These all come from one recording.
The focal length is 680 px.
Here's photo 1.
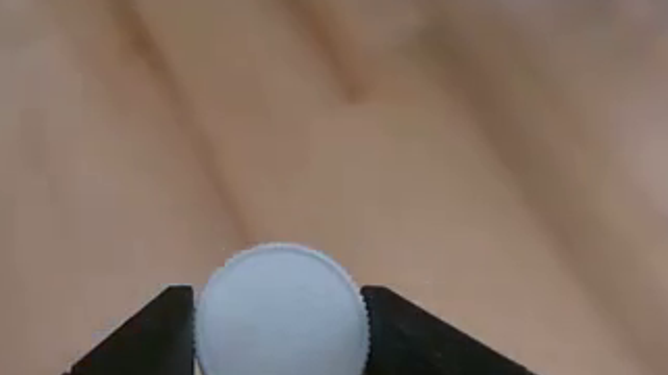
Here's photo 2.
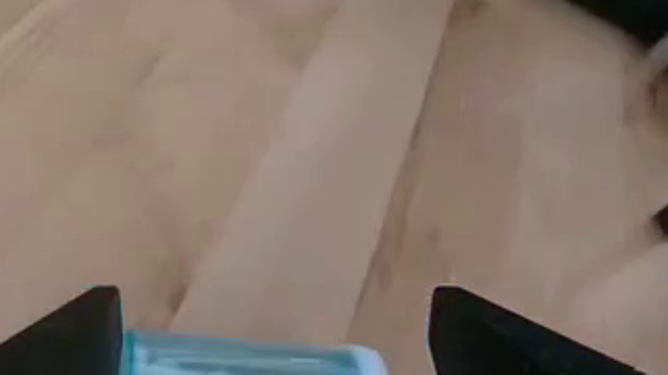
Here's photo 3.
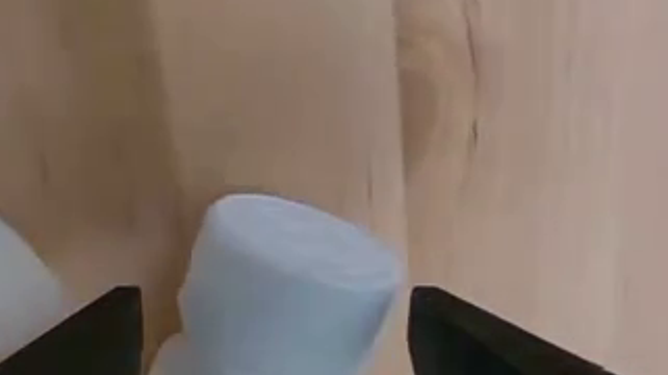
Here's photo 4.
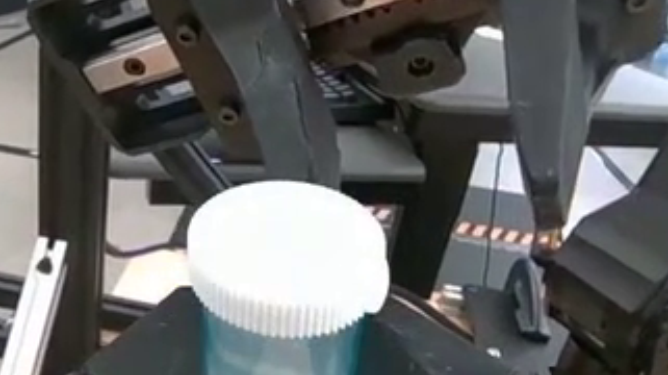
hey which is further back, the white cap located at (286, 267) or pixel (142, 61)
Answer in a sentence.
Between the white cap located at (286, 267) and pixel (142, 61), the more distant from the lens is pixel (142, 61).
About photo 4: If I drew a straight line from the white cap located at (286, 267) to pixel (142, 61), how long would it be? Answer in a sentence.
Measured in 3D, the distance from the white cap located at (286, 267) to pixel (142, 61) is 0.113 meters.
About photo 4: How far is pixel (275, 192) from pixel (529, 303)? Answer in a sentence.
A string stretched from pixel (275, 192) to pixel (529, 303) would measure 0.533 meters.
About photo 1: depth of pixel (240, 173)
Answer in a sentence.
Looking through the camera, pixel (240, 173) is about 0.299 meters away.
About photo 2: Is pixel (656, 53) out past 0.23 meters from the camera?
Yep.
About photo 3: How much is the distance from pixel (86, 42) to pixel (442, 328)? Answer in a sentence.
distance from pixel (86, 42) to pixel (442, 328) is roughly 0.070 meters
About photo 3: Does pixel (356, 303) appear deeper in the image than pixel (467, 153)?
Nope.
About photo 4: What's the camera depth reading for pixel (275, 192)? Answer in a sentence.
In camera coordinates, pixel (275, 192) has a depth of 0.101 meters.
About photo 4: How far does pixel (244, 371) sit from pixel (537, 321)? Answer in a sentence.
Going straight from pixel (537, 321) to pixel (244, 371) covers 0.527 meters.
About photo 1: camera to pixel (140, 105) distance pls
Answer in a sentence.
The range from the camera to pixel (140, 105) is 0.306 meters.
